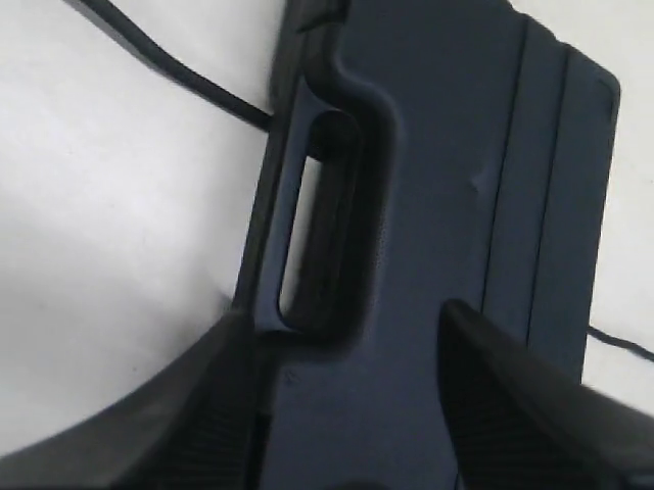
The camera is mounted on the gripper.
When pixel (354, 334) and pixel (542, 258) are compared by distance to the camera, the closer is pixel (354, 334).
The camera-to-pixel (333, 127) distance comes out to 227 millimeters.
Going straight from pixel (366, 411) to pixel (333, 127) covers 123 millimeters.
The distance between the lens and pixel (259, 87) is 247 millimeters.
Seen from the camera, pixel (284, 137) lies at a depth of 205 millimeters.
